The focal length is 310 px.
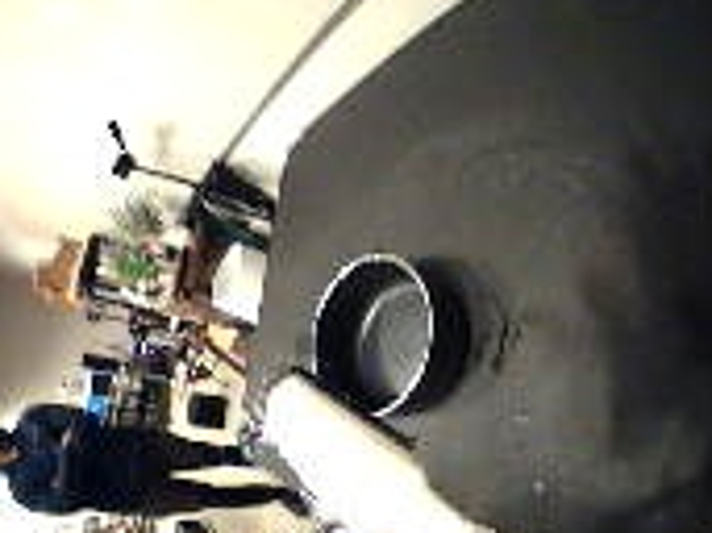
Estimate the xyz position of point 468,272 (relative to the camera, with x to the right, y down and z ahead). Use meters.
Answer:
(0.141, 0.007, 0.406)

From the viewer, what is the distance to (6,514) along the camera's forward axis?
6.753ft

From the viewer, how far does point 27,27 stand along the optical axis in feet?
1.397

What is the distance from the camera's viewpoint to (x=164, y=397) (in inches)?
174.70

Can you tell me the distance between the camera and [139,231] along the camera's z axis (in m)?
1.230

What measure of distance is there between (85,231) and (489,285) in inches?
96.23

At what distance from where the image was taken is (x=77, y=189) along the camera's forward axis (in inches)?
48.34

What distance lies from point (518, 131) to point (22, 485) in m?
1.752

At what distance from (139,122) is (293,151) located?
55.0cm

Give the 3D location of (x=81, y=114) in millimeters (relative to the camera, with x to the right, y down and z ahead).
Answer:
(-914, -567, 785)

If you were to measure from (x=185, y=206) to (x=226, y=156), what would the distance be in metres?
0.511

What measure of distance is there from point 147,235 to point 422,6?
135.7cm

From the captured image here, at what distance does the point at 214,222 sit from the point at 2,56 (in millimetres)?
1118

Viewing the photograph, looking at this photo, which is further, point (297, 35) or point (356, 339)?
point (297, 35)

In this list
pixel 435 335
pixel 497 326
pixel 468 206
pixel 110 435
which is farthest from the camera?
pixel 110 435

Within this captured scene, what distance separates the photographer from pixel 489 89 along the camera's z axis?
1.475 feet

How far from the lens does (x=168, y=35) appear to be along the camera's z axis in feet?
1.964

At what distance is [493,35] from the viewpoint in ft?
1.505

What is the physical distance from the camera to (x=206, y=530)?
6.874 feet

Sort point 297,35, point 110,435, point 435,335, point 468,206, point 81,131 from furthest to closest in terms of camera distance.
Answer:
point 110,435
point 81,131
point 297,35
point 468,206
point 435,335

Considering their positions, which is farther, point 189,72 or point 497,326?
point 189,72

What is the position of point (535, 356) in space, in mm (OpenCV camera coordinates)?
(187, 87, 313)

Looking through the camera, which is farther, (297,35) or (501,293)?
(297,35)
